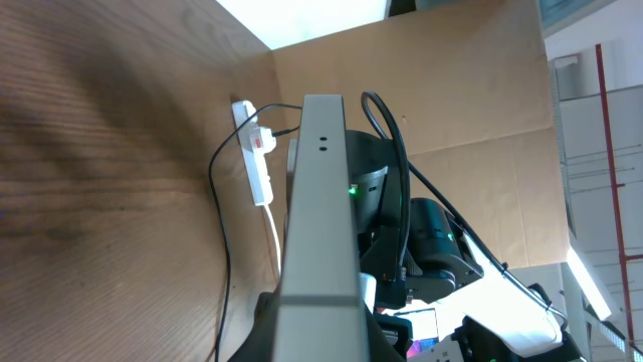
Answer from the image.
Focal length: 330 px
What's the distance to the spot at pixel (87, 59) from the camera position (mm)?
Approx. 302 millimetres
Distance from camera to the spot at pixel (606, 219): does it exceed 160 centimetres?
Yes
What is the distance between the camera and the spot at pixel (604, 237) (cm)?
Approx. 283.8 centimetres
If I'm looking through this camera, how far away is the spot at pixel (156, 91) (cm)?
Approx. 39.9 centimetres
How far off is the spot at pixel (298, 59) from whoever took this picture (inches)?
Approx. 40.2 inches
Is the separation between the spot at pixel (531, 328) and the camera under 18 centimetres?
No
